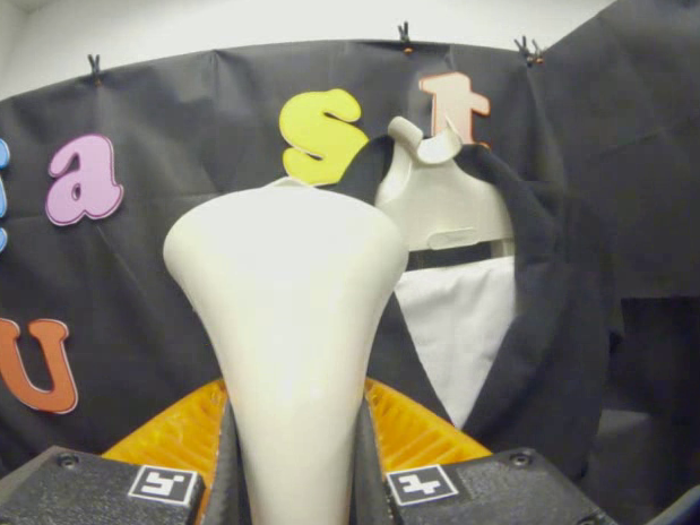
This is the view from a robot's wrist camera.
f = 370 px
Input: Taking depth into account, what's the distance between the black jacket near <552, 317> and the white shirt panel near <461, 328>? Report lengths in cm.
Output: The distance is about 8.2 centimeters.
Input: Tell me the distance from the camera to the white shirt panel near <461, 328>. Report lengths in cm.
Output: Estimated at 29.1 centimeters.
Input: What is the true 3D distance from pixel <210, 74> to the cream-white plastic garment steamer near <290, 328>? Report lengths in cm.
Output: It comes to 81.8 centimeters.
Input: Where along the depth axis is pixel <233, 1>, counting from the camera? Report lengths in cm.
Output: Around 69.5 centimeters.
Input: what is distance of the black jacket near <552, 317> to the camera
Report lengths in cm.
Output: I'd say 27.4 centimeters.
